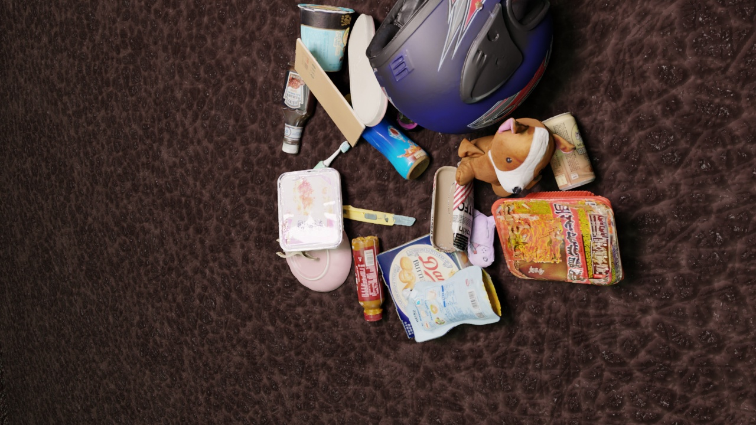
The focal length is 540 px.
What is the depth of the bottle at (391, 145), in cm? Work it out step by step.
Endpoints: (367, 127), (418, 177)
True span: about 14.0 cm
Span in pixels = sqrt((418 - 367)^2 + (177 - 127)^2) = 71 px
Depth = focal length * true span / span in pixels = 540 * 14.0 / 71 = 106.5 cm
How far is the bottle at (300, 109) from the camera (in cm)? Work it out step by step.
Endpoints: (293, 64), (293, 154)
True span: about 19.9 cm
Span in pixels = 154 - 64 = 90 px
Depth = focal length * true span / span in pixels = 540 * 19.9 / 90 = 119.4 cm
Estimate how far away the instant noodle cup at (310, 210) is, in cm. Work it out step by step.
Endpoints: (311, 169), (311, 250)
True span: about 17.5 cm
Span in pixels = 250 - 169 = 81 px
Depth = focal length * true span / span in pixels = 540 * 17.5 / 81 = 116.7 cm
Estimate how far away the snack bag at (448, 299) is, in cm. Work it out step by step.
Endpoints: (408, 317), (495, 290)
True span: about 16.9 cm
Span in pixels = sqrt((495 - 408)^2 + (317 - 290)^2) = 91 px
Depth = focal length * true span / span in pixels = 540 * 16.9 / 91 = 100.3 cm
